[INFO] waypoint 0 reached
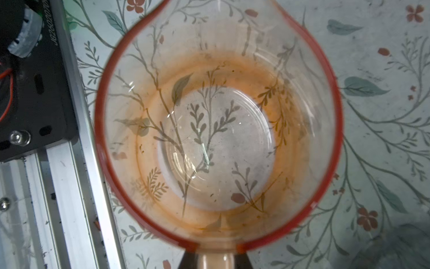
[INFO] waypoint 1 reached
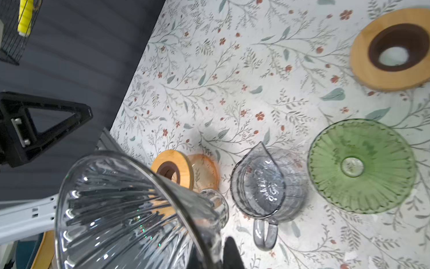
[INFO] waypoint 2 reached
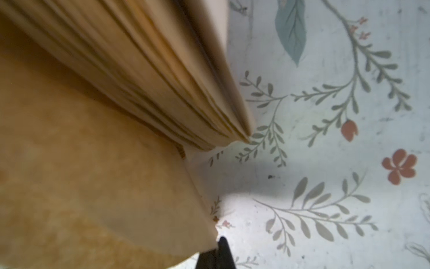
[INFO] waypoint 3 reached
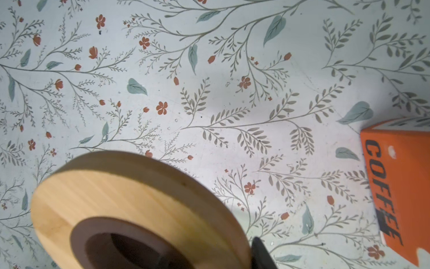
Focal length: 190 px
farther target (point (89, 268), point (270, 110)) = point (270, 110)
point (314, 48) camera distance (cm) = 20
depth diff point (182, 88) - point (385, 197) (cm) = 7
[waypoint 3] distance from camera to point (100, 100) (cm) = 27
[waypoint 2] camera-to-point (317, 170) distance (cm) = 11
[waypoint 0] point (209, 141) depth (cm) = 15
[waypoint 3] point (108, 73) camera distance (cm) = 27
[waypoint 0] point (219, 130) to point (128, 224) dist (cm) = 10
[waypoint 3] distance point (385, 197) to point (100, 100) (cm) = 34
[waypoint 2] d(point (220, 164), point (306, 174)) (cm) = 5
